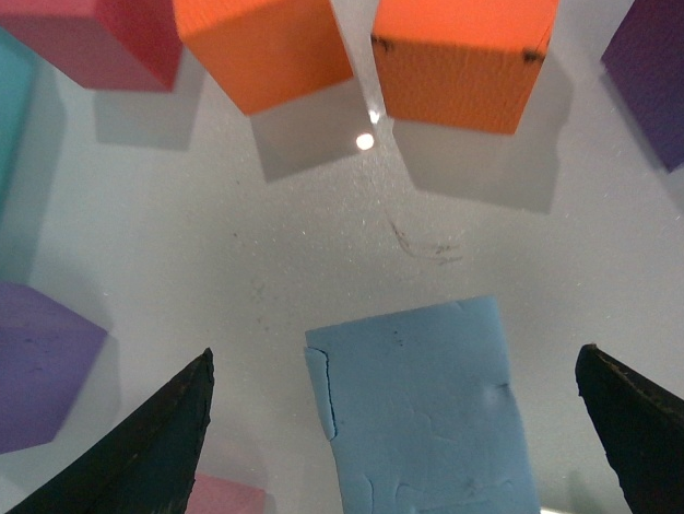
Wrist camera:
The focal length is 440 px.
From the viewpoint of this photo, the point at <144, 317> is 21.9 centimeters away.
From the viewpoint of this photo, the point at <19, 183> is 25.0 centimeters away.
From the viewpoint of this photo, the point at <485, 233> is 19.1 centimeters away.
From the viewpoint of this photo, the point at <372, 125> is 21.1 centimeters away.
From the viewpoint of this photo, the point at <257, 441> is 19.4 centimeters away.
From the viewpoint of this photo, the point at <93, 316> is 22.5 centimeters away.
